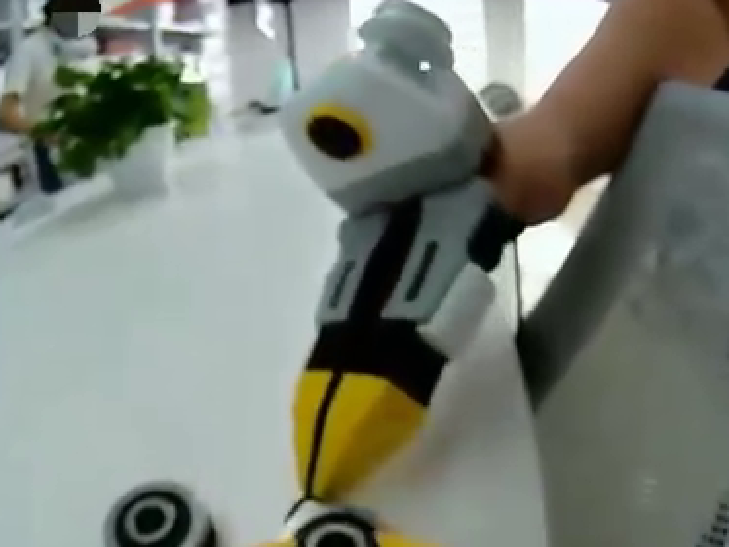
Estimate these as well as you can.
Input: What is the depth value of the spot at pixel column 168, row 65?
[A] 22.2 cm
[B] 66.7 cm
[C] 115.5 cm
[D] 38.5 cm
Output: B
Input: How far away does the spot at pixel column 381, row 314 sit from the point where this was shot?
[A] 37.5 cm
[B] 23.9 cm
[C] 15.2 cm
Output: C
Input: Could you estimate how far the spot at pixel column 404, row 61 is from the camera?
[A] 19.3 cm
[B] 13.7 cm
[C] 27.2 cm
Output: B
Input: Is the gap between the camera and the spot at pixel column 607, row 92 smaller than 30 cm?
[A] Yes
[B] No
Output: A
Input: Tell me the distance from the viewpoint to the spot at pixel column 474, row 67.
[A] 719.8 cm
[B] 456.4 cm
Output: B
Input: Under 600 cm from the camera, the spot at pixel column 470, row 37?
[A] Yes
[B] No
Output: A
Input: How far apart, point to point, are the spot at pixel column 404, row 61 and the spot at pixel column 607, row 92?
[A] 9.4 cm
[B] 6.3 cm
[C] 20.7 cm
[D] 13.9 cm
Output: D
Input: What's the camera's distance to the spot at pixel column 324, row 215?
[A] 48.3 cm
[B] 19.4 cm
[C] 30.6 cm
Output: A
